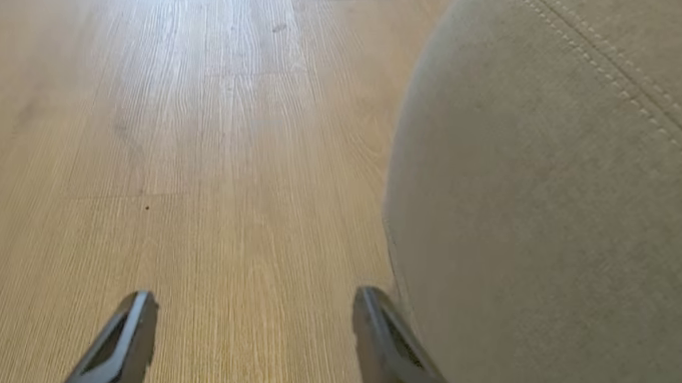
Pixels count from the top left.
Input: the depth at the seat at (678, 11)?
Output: Roughly 23.5 centimetres.
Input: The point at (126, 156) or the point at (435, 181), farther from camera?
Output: I think the point at (126, 156).
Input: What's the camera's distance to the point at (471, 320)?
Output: Around 28.0 centimetres.
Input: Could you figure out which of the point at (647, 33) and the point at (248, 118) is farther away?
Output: The point at (248, 118) lies farther out.
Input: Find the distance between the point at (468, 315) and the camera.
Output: 28.5 centimetres.
